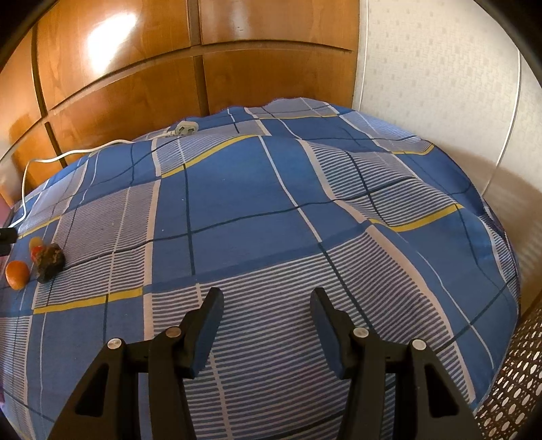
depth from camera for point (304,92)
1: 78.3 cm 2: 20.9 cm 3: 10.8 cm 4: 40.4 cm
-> 4
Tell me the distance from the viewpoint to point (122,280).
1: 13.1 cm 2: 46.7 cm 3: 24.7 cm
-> 1
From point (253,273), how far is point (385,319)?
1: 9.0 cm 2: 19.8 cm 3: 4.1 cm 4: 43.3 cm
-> 1
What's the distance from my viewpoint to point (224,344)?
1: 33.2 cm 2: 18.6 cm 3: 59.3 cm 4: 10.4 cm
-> 4
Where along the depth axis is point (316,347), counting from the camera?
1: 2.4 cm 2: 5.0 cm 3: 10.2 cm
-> 3
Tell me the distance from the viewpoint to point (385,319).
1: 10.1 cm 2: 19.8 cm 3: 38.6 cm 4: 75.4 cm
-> 1
